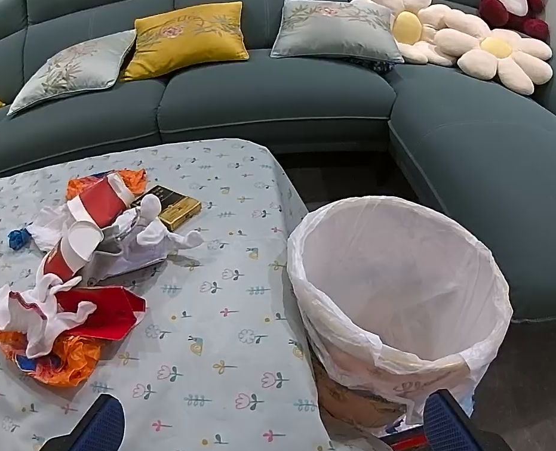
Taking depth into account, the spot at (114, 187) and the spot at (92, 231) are 12.5 centimetres apart.
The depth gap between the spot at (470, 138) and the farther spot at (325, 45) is 34.1 centimetres.
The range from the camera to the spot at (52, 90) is 103.1 centimetres.
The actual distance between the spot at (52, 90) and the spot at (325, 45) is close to 90.9 centimetres.
